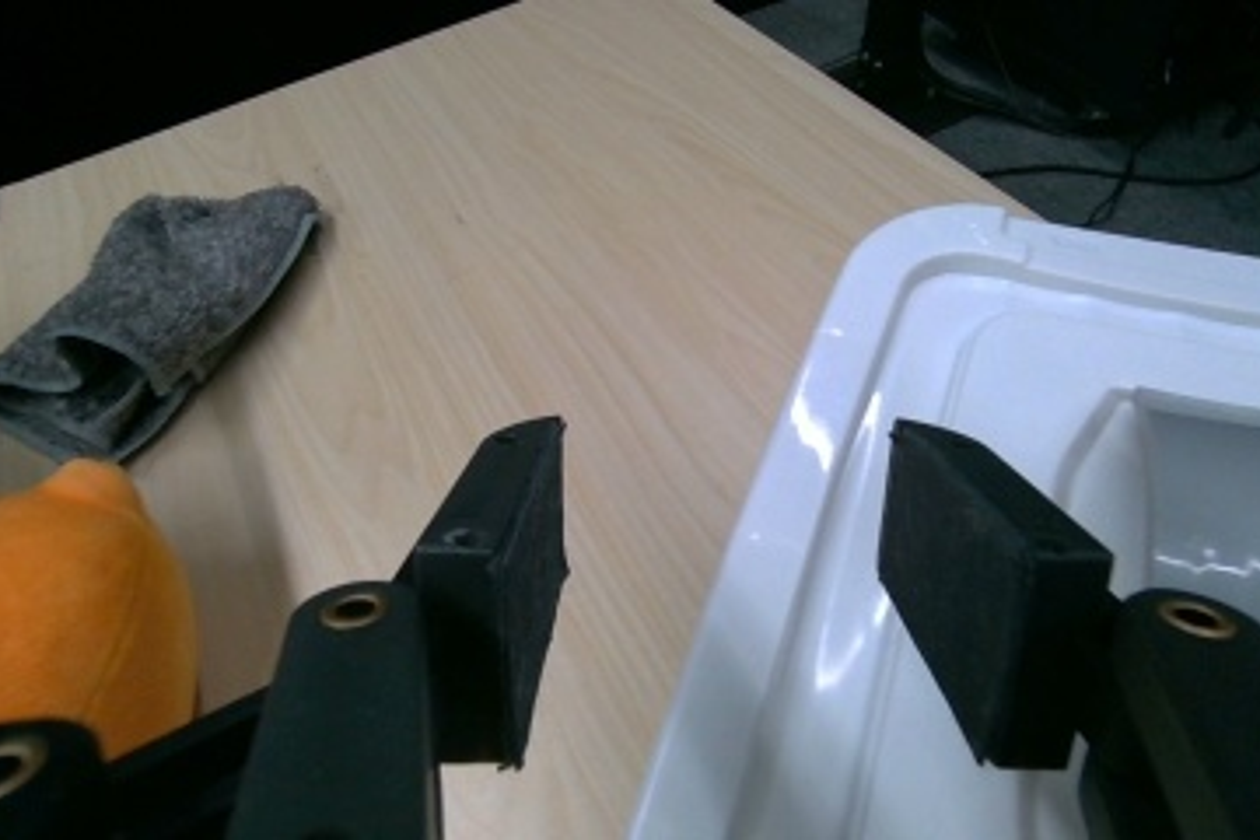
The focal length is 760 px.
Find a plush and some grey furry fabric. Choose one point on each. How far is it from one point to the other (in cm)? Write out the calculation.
Plush: pixel (50, 600), depth ≈ 21.6 cm
Grey furry fabric: pixel (96, 376), depth ≈ 36.8 cm
Difference in the image plane ≈ 12.3 cm
Depth difference = 36.8 − 21.6 = 15.2 cm
Total distance = √(difference in the image plane² + depth difference²) = √(12.3² + 15.2²) = 19.6 cm
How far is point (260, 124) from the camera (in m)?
0.524
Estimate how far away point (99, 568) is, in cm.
22.9
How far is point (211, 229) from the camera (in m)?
0.408
